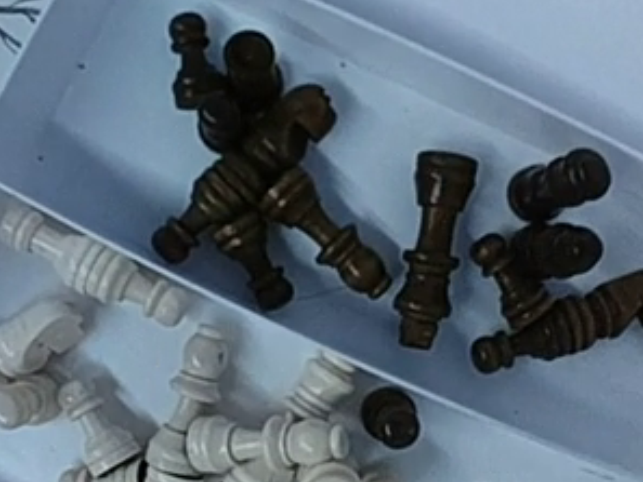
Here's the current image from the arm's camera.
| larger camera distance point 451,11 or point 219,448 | Point 451,11. |
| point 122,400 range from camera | 20.7 centimetres. |
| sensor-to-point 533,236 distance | 20.2 centimetres. |
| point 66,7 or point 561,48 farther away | Point 561,48. |
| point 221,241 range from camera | 19.9 centimetres. |
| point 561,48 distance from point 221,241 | 12.1 centimetres. |
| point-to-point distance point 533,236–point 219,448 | 10.3 centimetres. |
